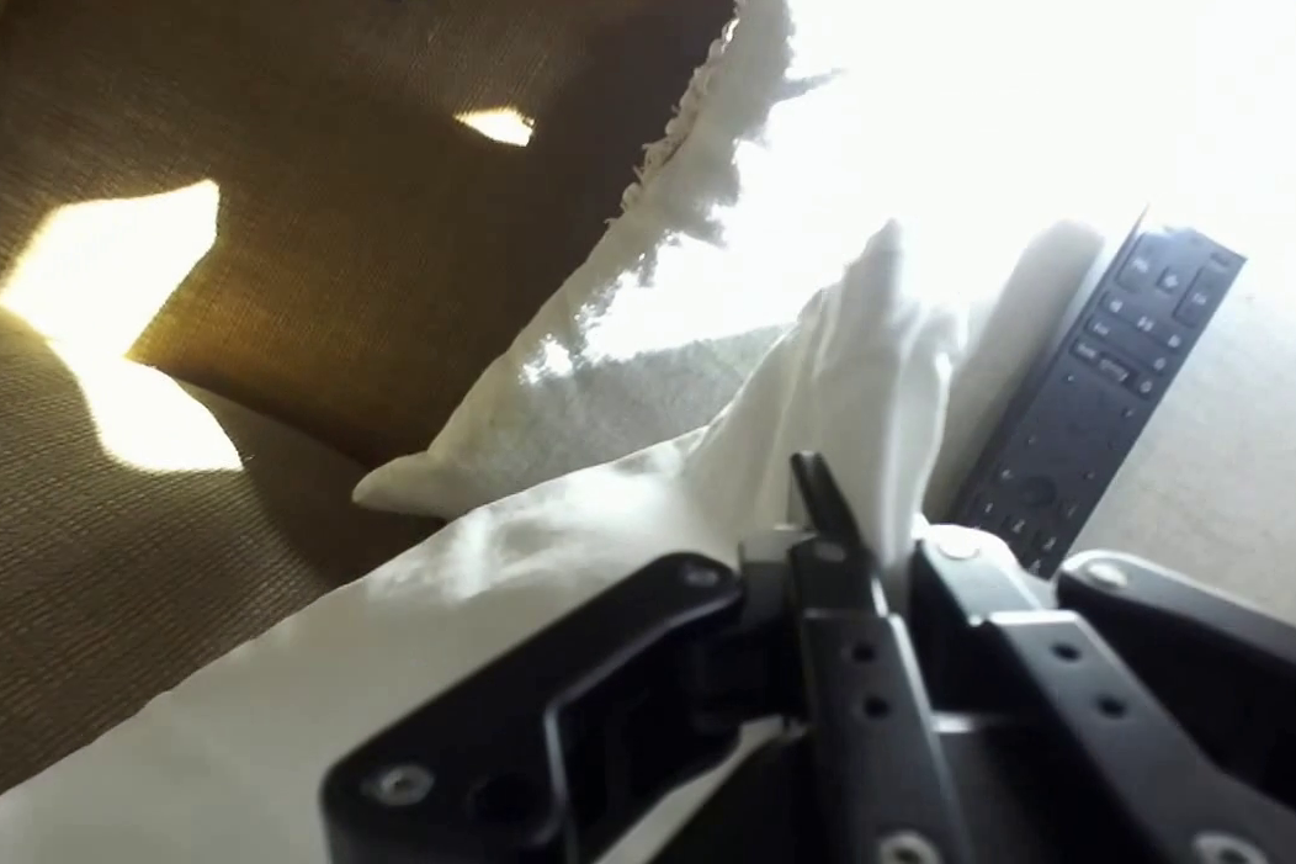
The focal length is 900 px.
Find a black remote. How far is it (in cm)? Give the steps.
Location: (1137, 317)
Edges: (1041, 356), (1145, 420)
Span in pixels = √((1145 - 1041)² + (420 - 356)²) = 122 px
Actual span ≈ 4.4 cm
Depth = focal length · actual span / span in pixels = 900 · 4.4 / 122 = 32.5 cm
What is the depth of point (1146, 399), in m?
0.321
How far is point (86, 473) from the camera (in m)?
0.418
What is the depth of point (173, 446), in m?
0.472
